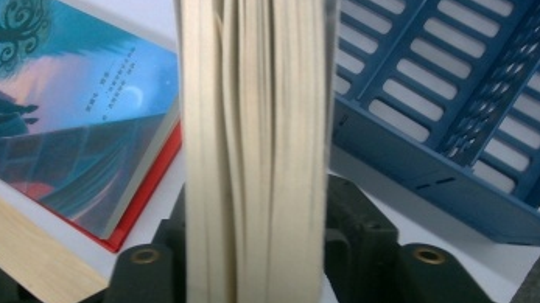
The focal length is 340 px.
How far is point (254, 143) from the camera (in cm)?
6.3
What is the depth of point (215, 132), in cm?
6.6
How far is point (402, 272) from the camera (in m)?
0.068
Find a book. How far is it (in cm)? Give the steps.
Position in the image: (44, 90)
Endpoints: (5, 180), (102, 20)
Apparent span = sqrt((102 - 5)^2 + (180 - 20)^2) = 187 px
Physical span: about 16.6 cm
Distance from the camera = focal length * physical span / apparent span = 340 * 16.6 / 187 = 30.2 cm
